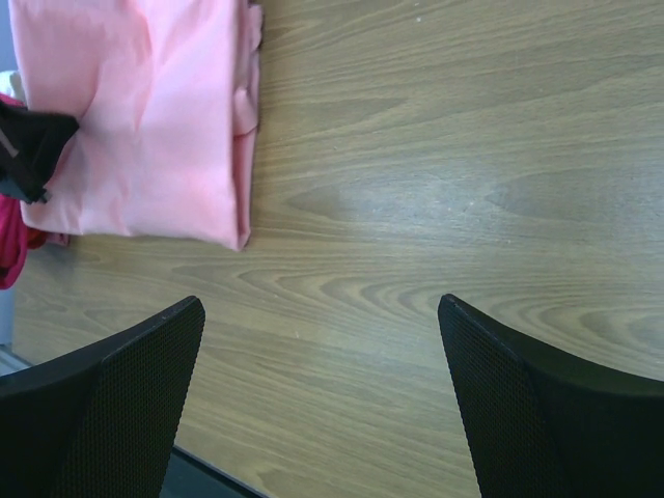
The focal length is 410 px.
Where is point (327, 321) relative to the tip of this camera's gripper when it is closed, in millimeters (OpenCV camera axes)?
(0, 34, 162)

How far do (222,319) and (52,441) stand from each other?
1.021ft

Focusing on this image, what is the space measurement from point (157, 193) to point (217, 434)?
0.229 m

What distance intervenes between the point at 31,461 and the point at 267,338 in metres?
0.281

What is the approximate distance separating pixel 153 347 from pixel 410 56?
25.1cm

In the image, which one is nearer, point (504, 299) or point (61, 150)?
point (504, 299)

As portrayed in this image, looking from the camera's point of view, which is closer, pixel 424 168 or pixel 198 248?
pixel 424 168

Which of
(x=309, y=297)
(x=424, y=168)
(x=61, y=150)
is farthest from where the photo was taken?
(x=61, y=150)

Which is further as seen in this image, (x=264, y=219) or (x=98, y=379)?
(x=264, y=219)

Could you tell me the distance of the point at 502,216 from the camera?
0.793 ft

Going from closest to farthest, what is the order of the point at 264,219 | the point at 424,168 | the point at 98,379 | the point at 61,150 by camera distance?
the point at 98,379 < the point at 424,168 < the point at 264,219 < the point at 61,150

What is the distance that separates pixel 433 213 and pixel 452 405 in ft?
0.404

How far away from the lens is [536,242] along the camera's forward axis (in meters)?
0.231

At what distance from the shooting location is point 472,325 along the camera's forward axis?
0.371 ft

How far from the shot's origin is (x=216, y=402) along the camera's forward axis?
0.381 m

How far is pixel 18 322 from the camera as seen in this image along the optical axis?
2.127 ft

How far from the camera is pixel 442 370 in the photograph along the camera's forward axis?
261 mm

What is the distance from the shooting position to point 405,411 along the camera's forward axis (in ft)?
0.903

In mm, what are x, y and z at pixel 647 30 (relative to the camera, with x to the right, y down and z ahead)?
(158, -112, 204)

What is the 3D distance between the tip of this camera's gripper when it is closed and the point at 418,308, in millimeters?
137

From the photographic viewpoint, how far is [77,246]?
0.537 metres

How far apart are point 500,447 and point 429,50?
0.821ft

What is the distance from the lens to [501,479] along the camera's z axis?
9.5 centimetres

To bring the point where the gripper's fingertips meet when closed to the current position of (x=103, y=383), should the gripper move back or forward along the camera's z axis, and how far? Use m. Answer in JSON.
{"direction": "back", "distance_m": 0.063}

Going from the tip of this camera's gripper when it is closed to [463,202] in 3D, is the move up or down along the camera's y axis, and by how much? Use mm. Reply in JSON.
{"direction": "up", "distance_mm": 50}

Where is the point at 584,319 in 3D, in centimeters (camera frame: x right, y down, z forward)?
(13.5, 3.7, 21.8)

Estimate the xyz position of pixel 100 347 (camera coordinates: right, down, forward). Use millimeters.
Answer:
(-57, 23, 98)
